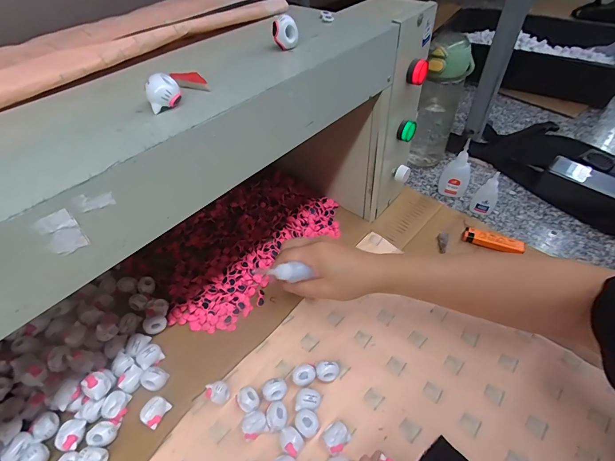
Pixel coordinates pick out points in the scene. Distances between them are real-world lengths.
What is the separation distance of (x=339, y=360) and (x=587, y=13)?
1.04m

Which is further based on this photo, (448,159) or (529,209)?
(448,159)

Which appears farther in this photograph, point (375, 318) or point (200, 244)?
point (200, 244)

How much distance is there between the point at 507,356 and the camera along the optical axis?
374 mm

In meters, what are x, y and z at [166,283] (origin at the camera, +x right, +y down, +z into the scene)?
(-0.187, 0.069, 0.442)

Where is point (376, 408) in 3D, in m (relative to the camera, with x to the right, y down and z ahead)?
(0.072, 0.184, 0.346)

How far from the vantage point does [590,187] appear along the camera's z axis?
49.0 cm

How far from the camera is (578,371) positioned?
0.36 m

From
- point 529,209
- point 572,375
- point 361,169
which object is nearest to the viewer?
point 572,375

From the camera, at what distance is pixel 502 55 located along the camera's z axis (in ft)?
1.58

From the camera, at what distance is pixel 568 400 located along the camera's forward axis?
1.125 feet

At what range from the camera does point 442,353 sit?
1.258 feet

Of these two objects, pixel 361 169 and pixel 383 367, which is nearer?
pixel 383 367

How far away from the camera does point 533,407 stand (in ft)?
1.12

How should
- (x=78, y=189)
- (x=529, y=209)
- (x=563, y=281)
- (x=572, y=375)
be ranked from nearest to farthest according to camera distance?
(x=78, y=189) → (x=563, y=281) → (x=572, y=375) → (x=529, y=209)

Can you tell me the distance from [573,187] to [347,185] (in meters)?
0.34

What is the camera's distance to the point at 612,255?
0.47 metres

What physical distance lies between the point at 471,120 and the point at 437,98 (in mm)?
150

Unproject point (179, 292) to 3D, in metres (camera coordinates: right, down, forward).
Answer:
(-0.164, 0.080, 0.431)

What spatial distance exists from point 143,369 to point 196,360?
54 millimetres

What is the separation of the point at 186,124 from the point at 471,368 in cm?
37.2

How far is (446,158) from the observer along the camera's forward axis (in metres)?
0.64

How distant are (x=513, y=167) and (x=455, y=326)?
0.35m
